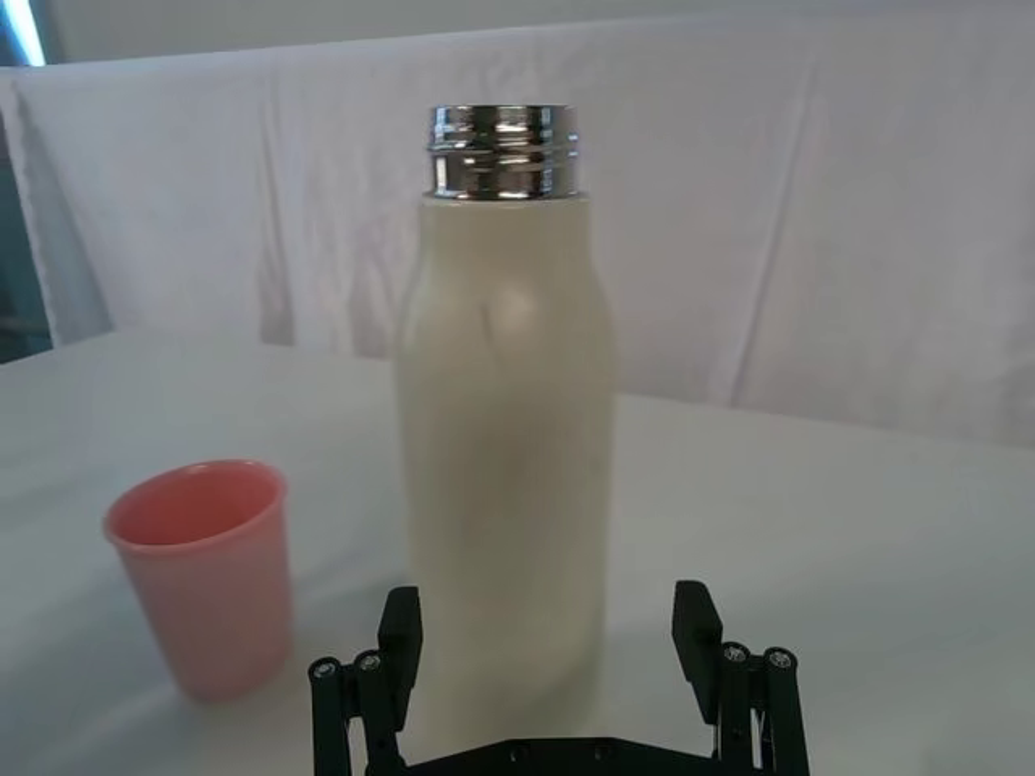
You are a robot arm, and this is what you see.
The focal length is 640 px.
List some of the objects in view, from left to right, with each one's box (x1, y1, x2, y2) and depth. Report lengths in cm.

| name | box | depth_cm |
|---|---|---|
| white curtain | [3, 5, 1035, 445] | 50.8 |
| pink plastic cup | [104, 461, 293, 702] | 23.0 |
| cream metal bottle | [395, 107, 615, 750] | 16.1 |

